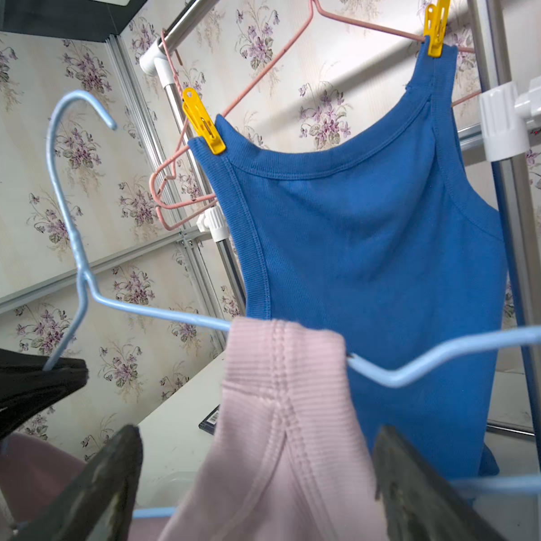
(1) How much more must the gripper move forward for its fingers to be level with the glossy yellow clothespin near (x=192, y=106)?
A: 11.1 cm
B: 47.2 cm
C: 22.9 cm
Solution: C
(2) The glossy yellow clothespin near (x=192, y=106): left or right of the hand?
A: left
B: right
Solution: A
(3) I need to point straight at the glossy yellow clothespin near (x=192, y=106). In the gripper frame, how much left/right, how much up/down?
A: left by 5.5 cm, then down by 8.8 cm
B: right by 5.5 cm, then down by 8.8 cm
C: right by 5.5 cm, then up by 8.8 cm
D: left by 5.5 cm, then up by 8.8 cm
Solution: D
